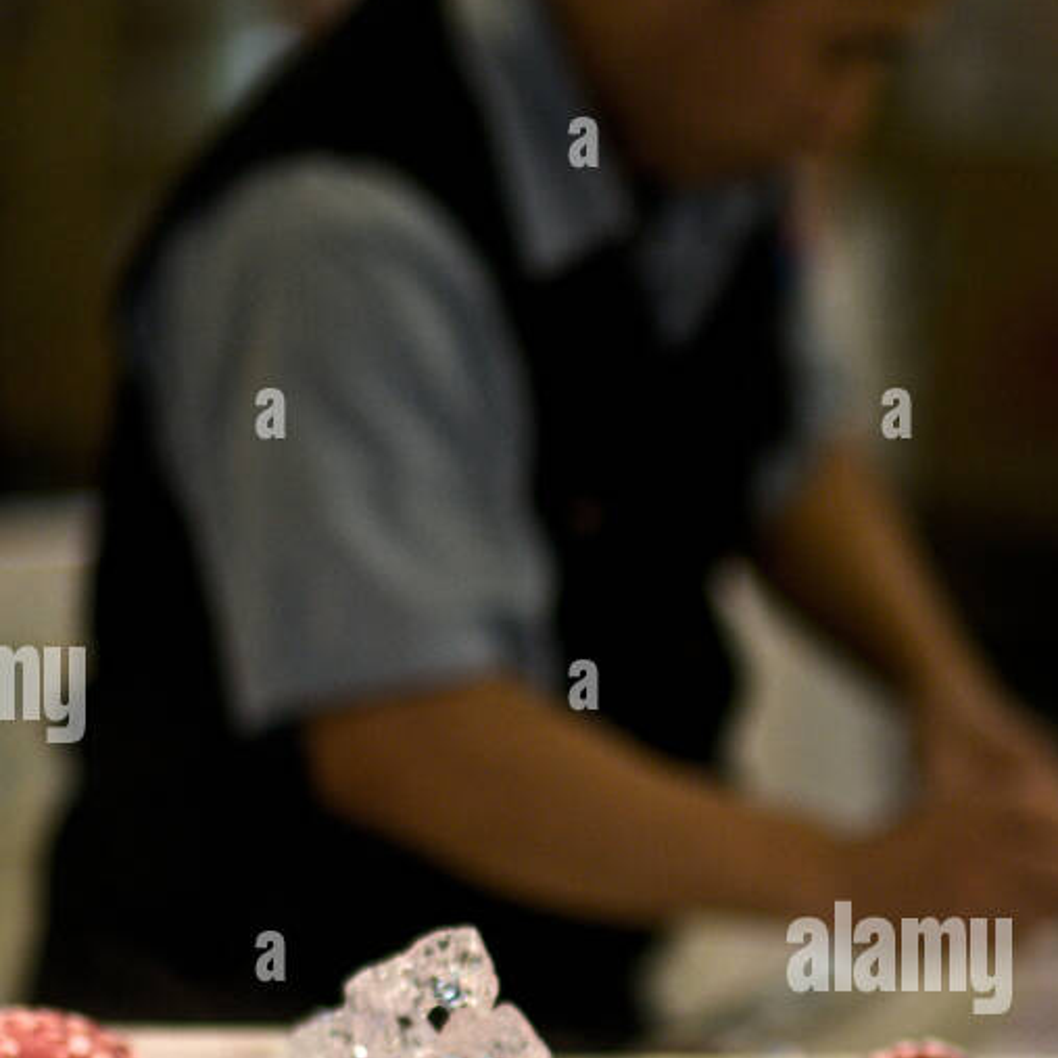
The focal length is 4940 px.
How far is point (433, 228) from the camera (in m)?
2.350
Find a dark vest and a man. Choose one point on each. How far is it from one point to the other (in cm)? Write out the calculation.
Dark vest: at (593, 497), depth ≈ 250.7 cm
Man: at (541, 428), depth ≈ 245.7 cm
Difference across the image ≈ 3.7 cm
Depth difference = 250.7 − 245.7 = 5.0 cm
Straight-line distance = √(difference across the image² + depth difference²) = √(3.7² + 5.0²) = 6.2 cm
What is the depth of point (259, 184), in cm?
233.3
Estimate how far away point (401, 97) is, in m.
2.369
